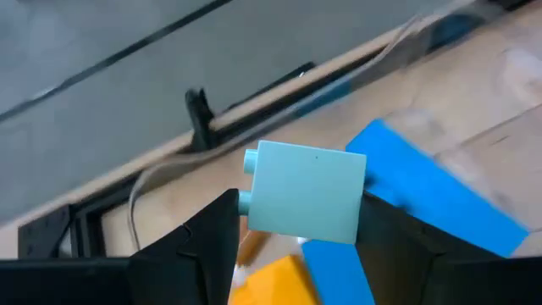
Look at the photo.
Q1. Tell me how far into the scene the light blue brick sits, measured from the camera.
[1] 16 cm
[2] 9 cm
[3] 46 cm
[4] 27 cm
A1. 2

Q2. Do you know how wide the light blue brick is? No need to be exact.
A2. 4 cm

